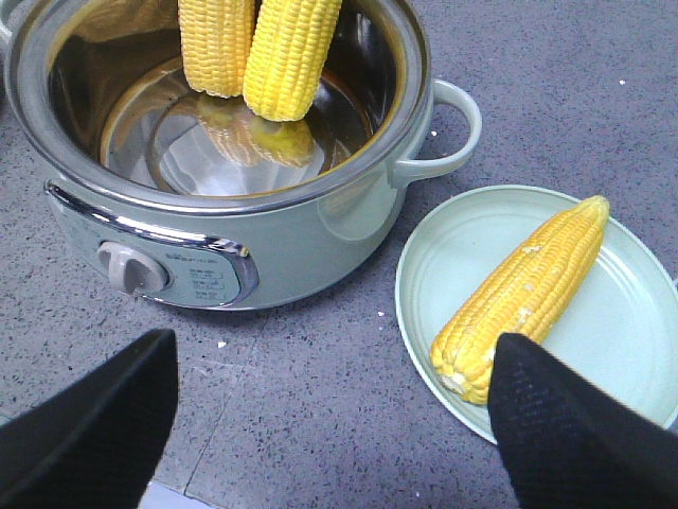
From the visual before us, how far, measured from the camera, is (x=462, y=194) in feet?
1.30

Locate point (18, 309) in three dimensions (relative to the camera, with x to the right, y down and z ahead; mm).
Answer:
(-219, 49, 356)

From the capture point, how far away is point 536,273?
340 mm

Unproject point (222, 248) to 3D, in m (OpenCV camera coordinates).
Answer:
(-0.060, 0.006, 0.264)

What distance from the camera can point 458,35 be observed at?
0.54m

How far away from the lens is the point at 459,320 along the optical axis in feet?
1.09

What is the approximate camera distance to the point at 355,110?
40.6 cm

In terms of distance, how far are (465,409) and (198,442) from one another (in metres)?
0.16

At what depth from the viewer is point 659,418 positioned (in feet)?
1.06

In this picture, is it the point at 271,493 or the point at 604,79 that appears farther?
the point at 604,79

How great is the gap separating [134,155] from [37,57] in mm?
94

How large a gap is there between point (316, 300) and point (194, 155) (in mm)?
140

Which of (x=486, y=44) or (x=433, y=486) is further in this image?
(x=486, y=44)

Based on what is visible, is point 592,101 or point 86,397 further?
point 592,101

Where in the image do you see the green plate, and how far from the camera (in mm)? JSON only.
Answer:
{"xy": [626, 330], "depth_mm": 366}

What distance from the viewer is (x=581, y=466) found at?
0.08 meters

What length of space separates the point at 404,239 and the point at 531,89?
220mm

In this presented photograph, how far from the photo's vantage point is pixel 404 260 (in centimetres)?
36.5
